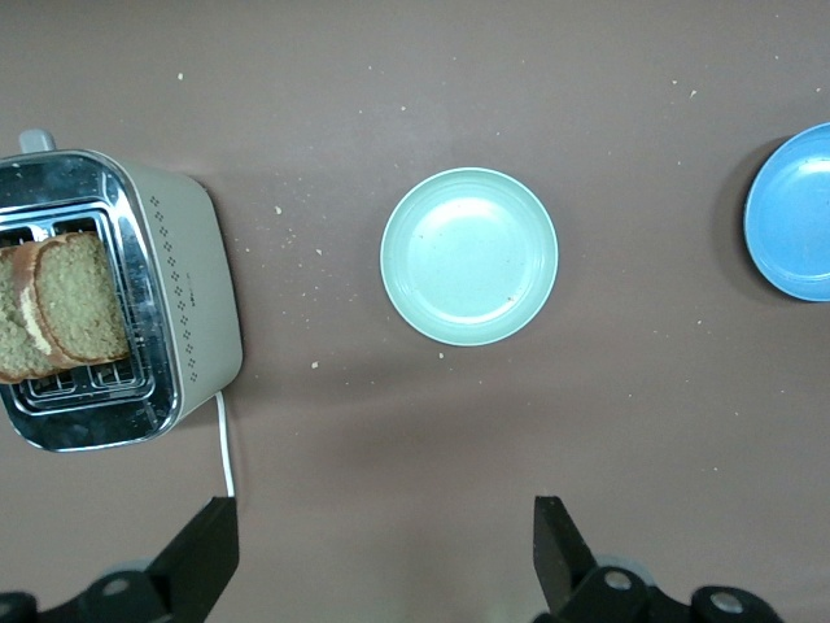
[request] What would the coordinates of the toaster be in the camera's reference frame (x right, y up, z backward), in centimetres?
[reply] [-22.4, 8.3, -41.8]
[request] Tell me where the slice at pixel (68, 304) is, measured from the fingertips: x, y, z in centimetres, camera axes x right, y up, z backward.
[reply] [-26.1, 7.2, -22.0]
